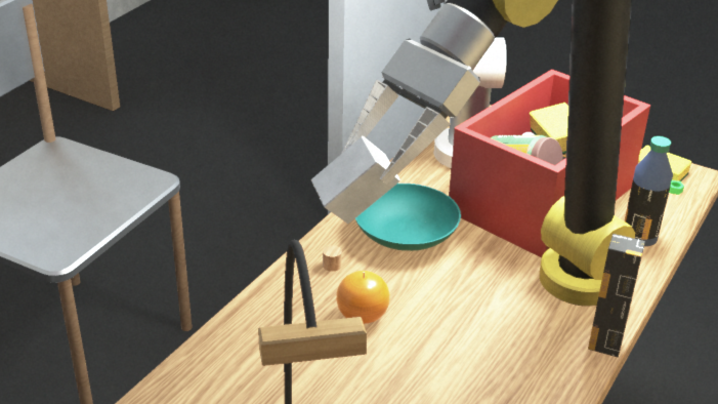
Input: The block seen at x=353, y=180 is how far from the box seen at x=616, y=294? Tell me briefly.
Output: It's about 0.47 metres.
Input: For the point at x=332, y=196 and the bottle seen at x=649, y=192, which is farther from the camera? Tell me briefly.
Output: Looks like the bottle seen at x=649, y=192.
Input: The bowl seen at x=410, y=217 from the point at x=499, y=15, distance? Tell me briefly.
Output: About 0.63 metres.
Input: Give the depth of the box seen at x=616, y=294 relative to the camera. Tell me briefly.
Output: The camera is 1.37 metres from the box seen at x=616, y=294.
Input: What is the distance between the camera and the block seen at x=353, y=180? Tell me briefly.
Output: It's 1.12 metres away.
Input: Check which of the point at x=410, y=18 and the bowl seen at x=410, y=217 is farther from the camera. Tell me briefly.
Output: Farther: the point at x=410, y=18
